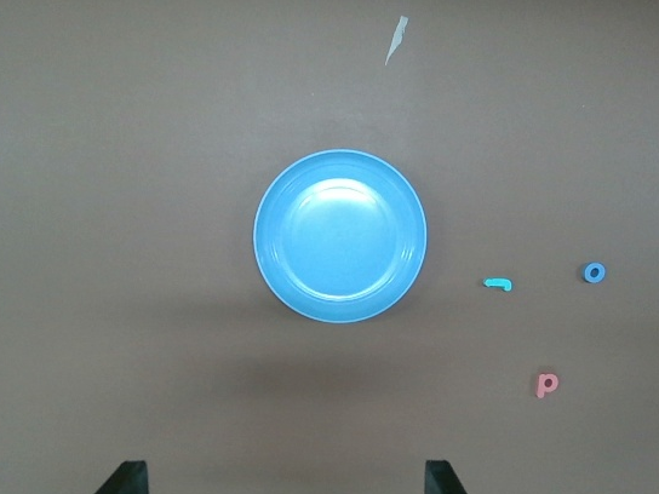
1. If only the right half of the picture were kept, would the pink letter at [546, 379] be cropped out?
No.
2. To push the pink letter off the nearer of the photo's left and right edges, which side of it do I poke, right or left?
Left.
